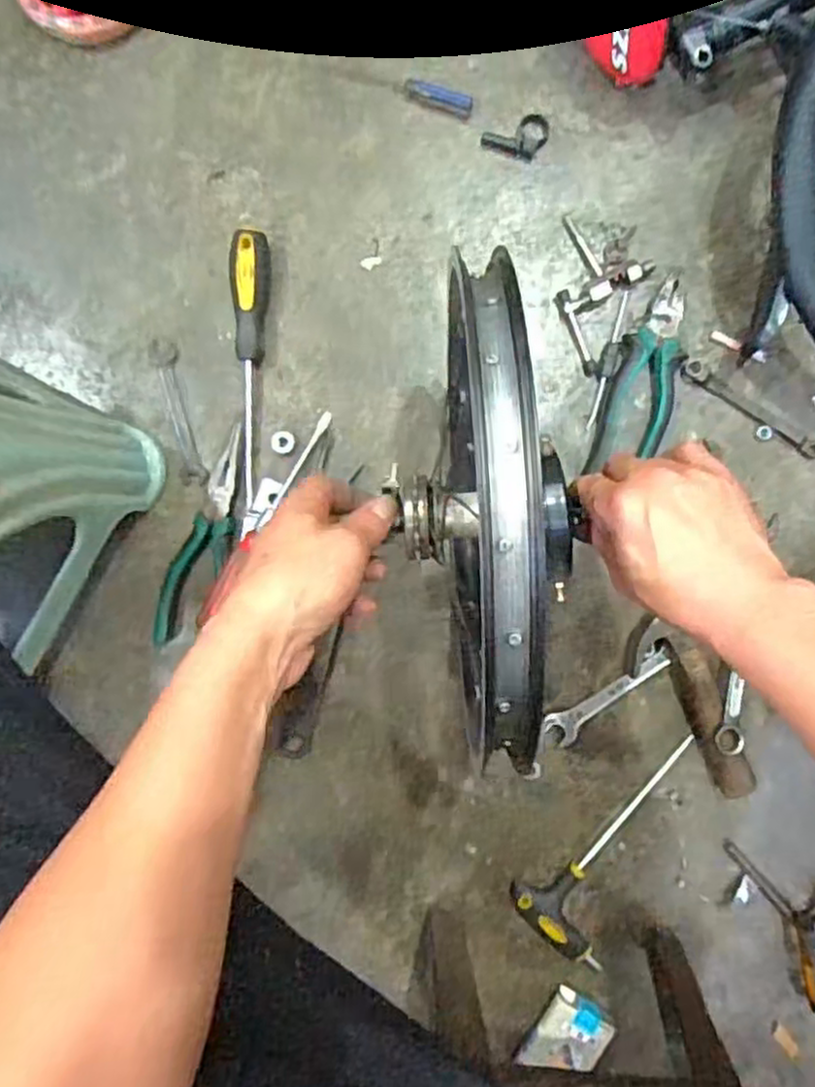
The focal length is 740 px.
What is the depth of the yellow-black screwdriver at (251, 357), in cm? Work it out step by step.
Edges: (249, 228), (249, 529)
Real span parallel to the image plane ≈ 24.2 cm
Span in pixels = 529 − 228 = 301 px
Depth = focal length × real span ÷ span in pixels = 740 × 24.2 ÷ 301 = 59.5 cm
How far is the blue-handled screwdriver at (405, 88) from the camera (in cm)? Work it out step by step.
Edges: (334, 69), (472, 114)
Real span parallel to the image plane ≈ 12.1 cm
Span in pixels = √((472 − 334)² + (114 − 69)²) = 145 px
Depth = focal length × real span ÷ span in pixels = 740 × 12.1 ÷ 145 = 61.8 cm
